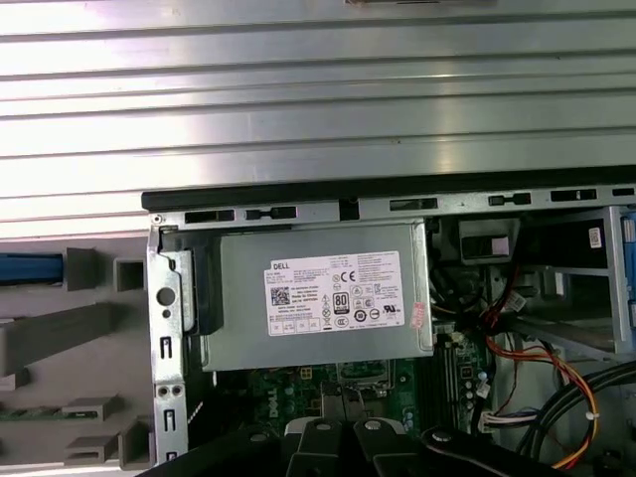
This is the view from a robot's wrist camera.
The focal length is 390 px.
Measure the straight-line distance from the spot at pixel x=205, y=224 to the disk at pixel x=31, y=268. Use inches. That's roughly 7.1 inches.
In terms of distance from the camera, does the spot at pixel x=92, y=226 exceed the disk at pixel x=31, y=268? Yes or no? Yes
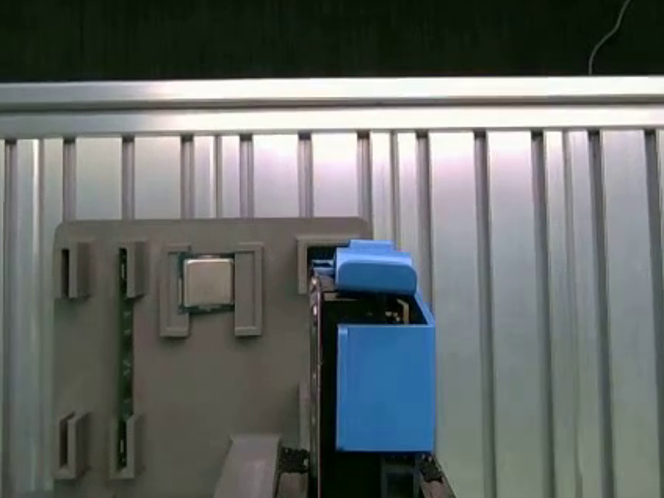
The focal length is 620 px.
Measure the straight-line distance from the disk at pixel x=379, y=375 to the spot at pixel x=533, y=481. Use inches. That's roughly 13.7 inches.
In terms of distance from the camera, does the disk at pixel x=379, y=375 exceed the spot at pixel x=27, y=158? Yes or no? No
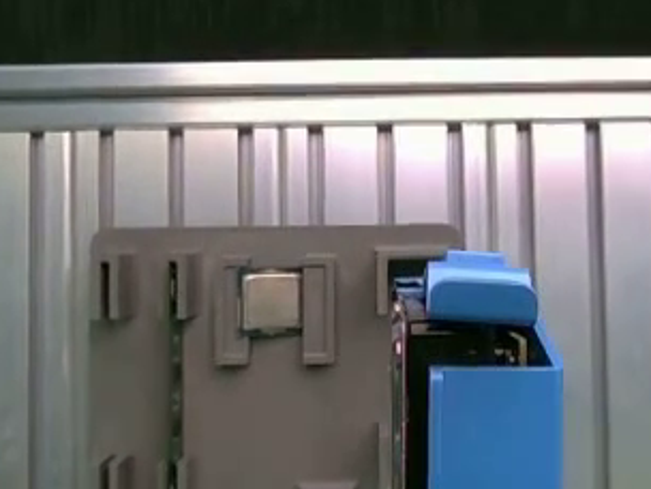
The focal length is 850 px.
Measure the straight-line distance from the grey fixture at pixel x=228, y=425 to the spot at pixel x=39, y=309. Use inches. That's roughly 4.9 inches.
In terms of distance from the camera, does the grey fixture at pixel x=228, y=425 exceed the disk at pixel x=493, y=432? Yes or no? Yes
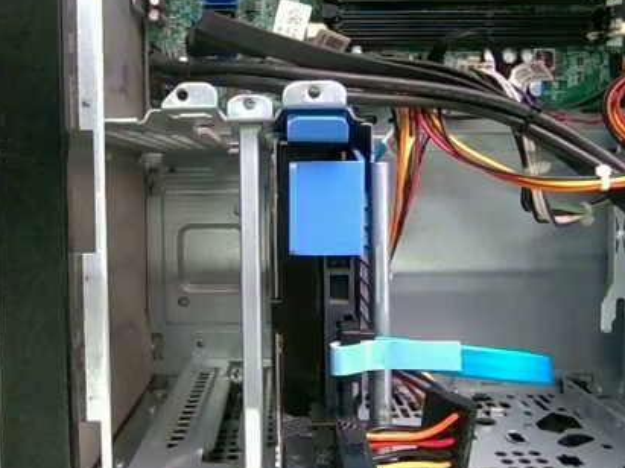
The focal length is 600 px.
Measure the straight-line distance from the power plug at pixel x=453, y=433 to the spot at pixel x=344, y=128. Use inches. That's roughly 3.7 inches.
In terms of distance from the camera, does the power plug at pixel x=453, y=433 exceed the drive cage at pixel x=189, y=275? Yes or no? No
